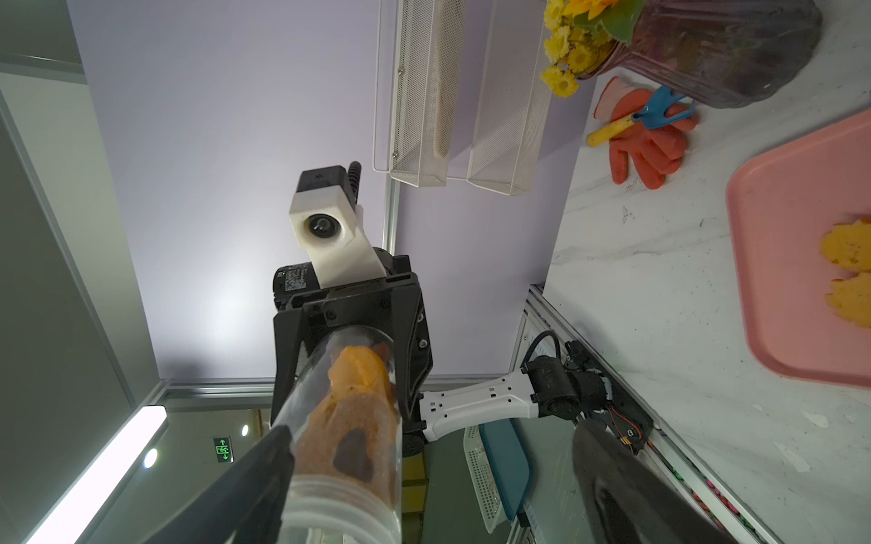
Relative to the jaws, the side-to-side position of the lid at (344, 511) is 28mm left.
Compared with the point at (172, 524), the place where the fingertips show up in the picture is higher.
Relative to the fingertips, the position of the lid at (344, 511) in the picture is lower.
